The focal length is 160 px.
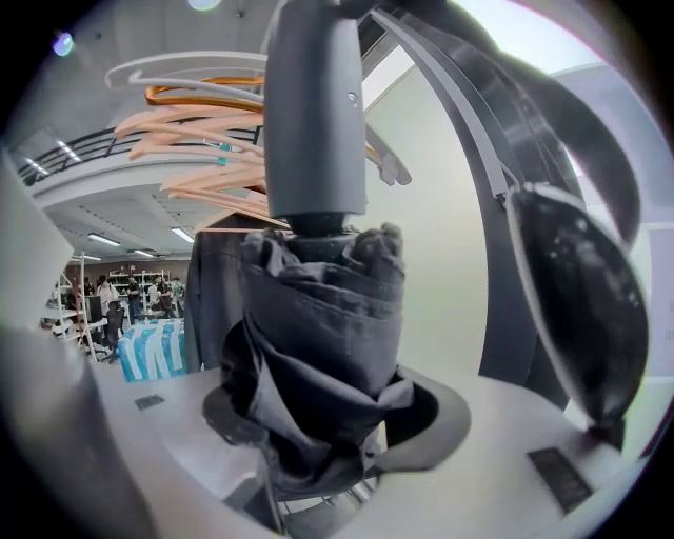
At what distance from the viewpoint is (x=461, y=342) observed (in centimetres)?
26.8

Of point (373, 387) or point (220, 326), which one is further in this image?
point (220, 326)

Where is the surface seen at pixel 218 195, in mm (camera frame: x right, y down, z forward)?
(-252, -164, 274)

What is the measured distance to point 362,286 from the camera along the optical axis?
71mm

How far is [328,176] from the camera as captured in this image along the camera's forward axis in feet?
0.228

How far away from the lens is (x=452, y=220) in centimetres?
28.2

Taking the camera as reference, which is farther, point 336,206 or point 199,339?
point 199,339

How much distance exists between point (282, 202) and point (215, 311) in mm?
549

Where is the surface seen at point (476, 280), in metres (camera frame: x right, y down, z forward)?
(0.268, 0.016, 0.247)

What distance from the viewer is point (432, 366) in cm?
32.5

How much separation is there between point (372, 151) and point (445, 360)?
1.456 ft

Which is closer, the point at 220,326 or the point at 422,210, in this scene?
the point at 422,210

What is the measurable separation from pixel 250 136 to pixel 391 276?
115.87 inches

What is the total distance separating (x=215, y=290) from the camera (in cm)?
45.0

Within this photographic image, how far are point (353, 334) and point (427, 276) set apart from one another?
13.47 inches

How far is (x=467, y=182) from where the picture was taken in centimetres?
24.0

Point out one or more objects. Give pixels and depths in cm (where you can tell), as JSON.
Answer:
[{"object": "grey handle", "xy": [314, 117]}, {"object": "umbrella", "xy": [317, 348], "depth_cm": 7.0}, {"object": "dark hook knob", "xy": [574, 306]}]

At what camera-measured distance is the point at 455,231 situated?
10.95 inches
